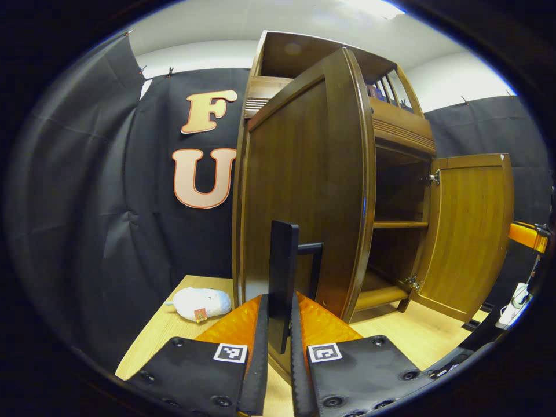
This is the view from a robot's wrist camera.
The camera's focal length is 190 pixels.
Prompt: Judging by depth only, is the surface at [389, 92] nearer to the viewer than the white plush toy at pixel [202, 303]? Write 1 for yes and 0 for no.
Response: 0

Prompt: Distance of the surface at [424, 201] from the lens?
Response: 45.3 centimeters

Prompt: Could you estimate how far the surface at [224, 157] is from the camera?
Response: 80.1 centimeters

Prompt: What is the true 3D distance from the white plush toy at pixel [202, 303] to the surface at [144, 203]?
Response: 66.1 centimeters

